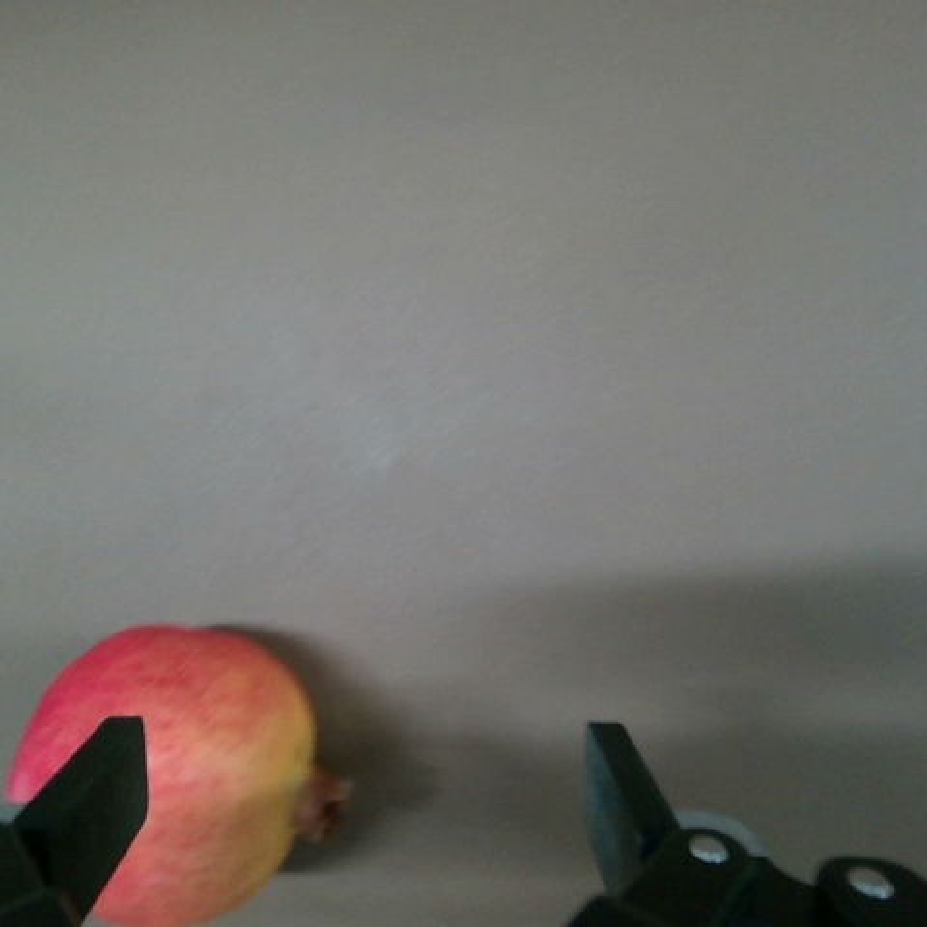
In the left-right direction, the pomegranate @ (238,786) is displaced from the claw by 32 millimetres left.
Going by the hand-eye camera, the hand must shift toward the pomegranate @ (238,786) down.
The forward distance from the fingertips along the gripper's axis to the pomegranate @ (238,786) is 8 millimetres.
